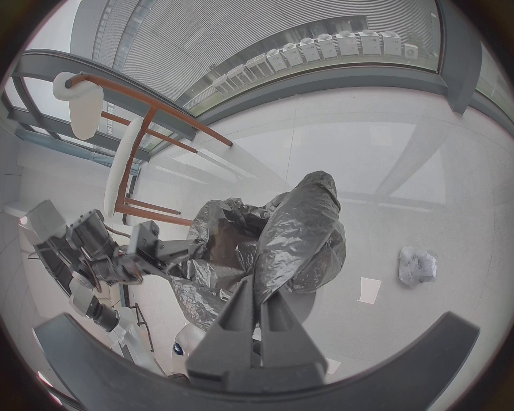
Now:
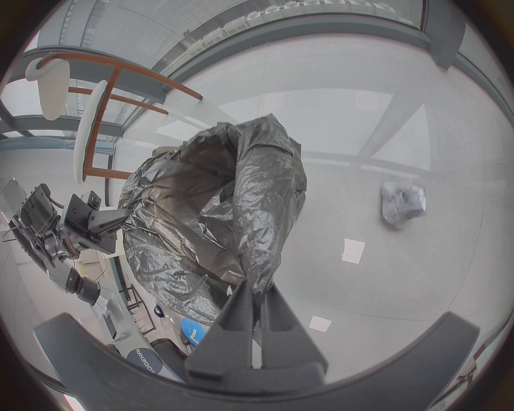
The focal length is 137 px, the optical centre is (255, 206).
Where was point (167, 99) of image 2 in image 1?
[197, 137]
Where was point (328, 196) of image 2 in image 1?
[351, 255]
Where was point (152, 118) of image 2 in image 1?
[182, 152]
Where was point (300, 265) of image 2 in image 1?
[320, 315]
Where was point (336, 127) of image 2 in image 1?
[363, 190]
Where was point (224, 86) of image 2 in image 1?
[255, 135]
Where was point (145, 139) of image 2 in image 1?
[174, 169]
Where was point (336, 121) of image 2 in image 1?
[363, 184]
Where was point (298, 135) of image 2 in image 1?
hidden
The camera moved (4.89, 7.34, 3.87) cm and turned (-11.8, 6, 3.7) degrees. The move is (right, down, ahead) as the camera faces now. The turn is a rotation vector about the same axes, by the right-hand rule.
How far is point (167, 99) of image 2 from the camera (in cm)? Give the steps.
In image 1: (197, 137)
Lens distortion: too large to triangulate
Estimated depth ~ 66.6 cm
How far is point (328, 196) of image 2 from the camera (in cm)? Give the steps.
In image 1: (351, 255)
Lens distortion: too large to triangulate
Estimated depth ~ 31.6 cm
